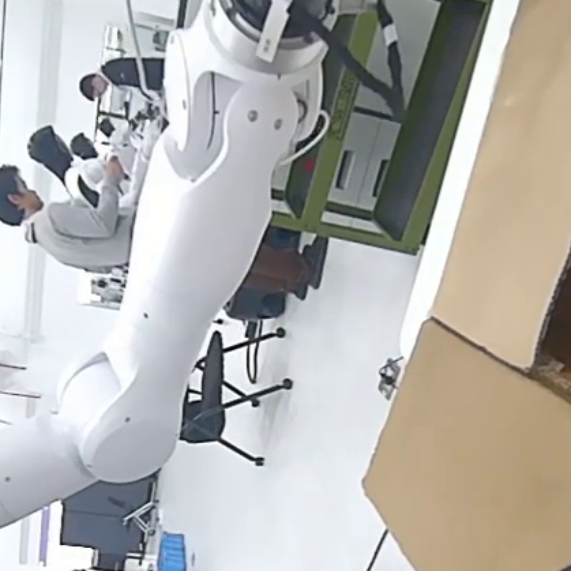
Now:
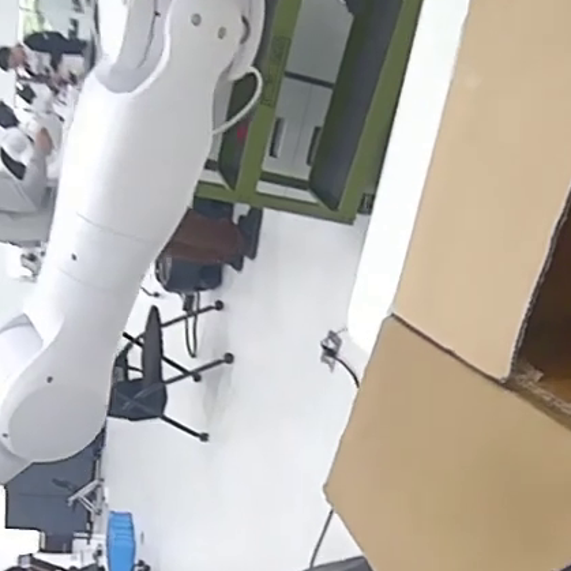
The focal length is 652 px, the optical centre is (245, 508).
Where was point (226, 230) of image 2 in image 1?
[292, 260]
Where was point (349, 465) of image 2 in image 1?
[386, 459]
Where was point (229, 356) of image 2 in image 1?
[288, 382]
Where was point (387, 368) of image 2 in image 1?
[425, 367]
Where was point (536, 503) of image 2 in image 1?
[552, 481]
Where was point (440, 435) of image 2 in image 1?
[470, 425]
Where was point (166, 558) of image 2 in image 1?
out of view
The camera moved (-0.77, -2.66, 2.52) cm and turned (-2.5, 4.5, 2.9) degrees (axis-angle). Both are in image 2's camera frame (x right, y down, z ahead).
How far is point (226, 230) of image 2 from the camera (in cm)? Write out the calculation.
Match in image 1: (292, 260)
Lens distortion: small
With the camera's turn undone = (292, 260) rotated by (2.5, -4.5, -2.9) degrees = (228, 227)
Parallax in y = 227 - 230 = -3 px, too small to triangulate
Depth by eye ≈ 309.0 cm
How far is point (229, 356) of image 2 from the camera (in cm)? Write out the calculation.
Match in image 1: (288, 382)
Lens distortion: small
With the camera's turn undone = (288, 382) rotated by (2.5, -4.5, -2.9) degrees = (230, 352)
Parallax in y = 352 - 356 = -4 px, too small to triangulate
Depth by eye ≈ 340.9 cm
